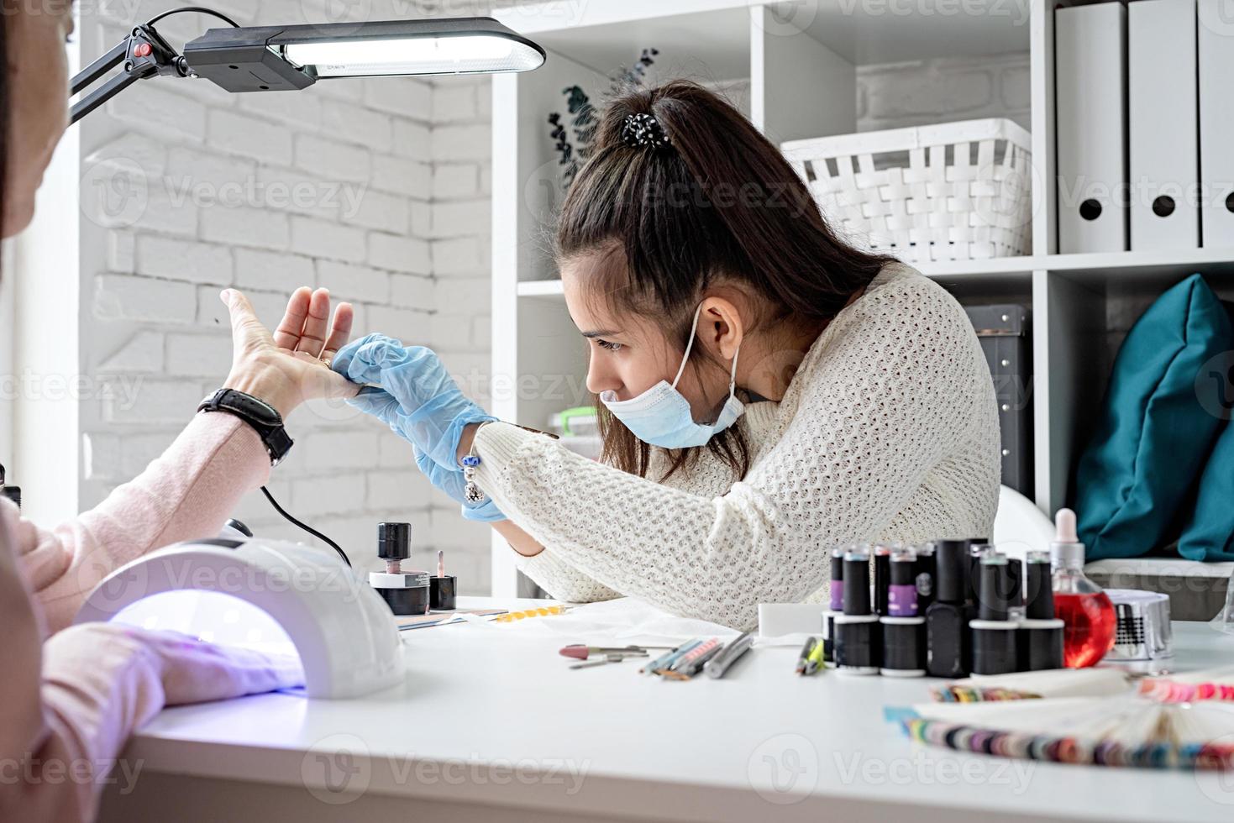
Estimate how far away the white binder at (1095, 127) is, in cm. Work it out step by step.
Edge pixels: (1090, 4), (1093, 253)
Actual span ≈ 37.9 cm
Span in pixels = √((1093 - 1090)² + (253 - 4)²) = 249 px
Focal length ≈ 1170 px
Depth = focal length · actual span / span in pixels = 1170 · 37.9 / 249 = 178.1 cm
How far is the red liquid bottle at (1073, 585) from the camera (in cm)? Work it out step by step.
Edge pixels: (1064, 507), (1094, 666)
Actual span ≈ 11.1 cm
Span in pixels = √((1094 - 1064)² + (666 - 507)²) = 162 px
Depth = focal length · actual span / span in pixels = 1170 · 11.1 / 162 = 80.2 cm
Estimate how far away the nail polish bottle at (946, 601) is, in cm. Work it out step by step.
Edge pixels: (949, 539), (948, 678)
Actual span ≈ 9.2 cm
Span in pixels = √((949 - 948)² + (678 - 539)²) = 139 px
Depth = focal length · actual span / span in pixels = 1170 · 9.2 / 139 = 77.4 cm
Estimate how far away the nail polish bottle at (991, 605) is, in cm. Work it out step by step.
Edge pixels: (988, 549), (996, 675)
Actual span ≈ 8.1 cm
Span in pixels = √((996 - 988)² + (675 - 549)²) = 126 px
Depth = focal length · actual span / span in pixels = 1170 · 8.1 / 126 = 75.2 cm
